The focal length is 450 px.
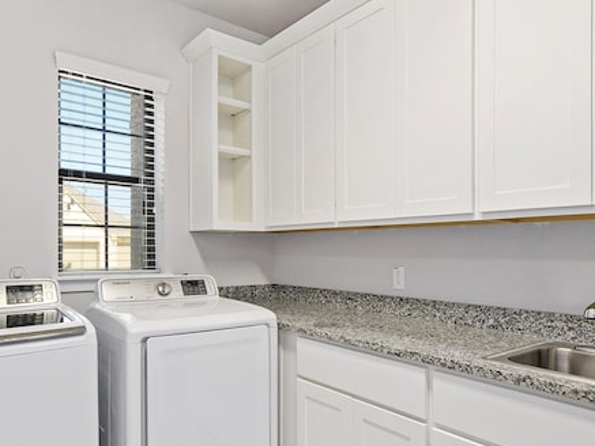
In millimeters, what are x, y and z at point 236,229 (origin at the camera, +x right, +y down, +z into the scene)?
(-366, 41, 2685)

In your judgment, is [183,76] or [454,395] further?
[183,76]

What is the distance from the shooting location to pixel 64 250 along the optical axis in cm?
241

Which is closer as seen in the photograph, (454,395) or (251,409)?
(454,395)

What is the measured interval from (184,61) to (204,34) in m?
0.28

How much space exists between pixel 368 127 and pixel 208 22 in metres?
1.51

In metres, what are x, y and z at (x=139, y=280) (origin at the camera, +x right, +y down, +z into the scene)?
(-0.81, 0.30, 2.31)

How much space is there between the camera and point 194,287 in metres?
2.47

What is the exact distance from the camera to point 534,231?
1802 millimetres

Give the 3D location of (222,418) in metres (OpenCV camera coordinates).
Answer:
(-0.32, 0.83, 1.85)

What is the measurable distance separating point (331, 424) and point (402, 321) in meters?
0.61

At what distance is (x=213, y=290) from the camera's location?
2504mm

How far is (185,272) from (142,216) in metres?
0.42

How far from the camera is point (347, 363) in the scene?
1.75 meters

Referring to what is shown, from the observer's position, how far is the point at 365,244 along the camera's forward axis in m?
2.54

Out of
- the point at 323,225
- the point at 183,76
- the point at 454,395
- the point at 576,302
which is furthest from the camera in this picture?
the point at 183,76

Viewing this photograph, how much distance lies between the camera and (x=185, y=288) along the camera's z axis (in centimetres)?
244

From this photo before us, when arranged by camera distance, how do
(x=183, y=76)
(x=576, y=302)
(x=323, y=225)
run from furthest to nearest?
(x=183, y=76)
(x=323, y=225)
(x=576, y=302)

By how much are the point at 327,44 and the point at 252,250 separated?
1.43 metres

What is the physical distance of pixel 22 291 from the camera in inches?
77.3

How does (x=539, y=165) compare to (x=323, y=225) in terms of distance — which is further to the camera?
(x=323, y=225)

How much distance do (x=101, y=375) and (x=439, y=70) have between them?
1.88 metres

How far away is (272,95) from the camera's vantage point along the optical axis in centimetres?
271
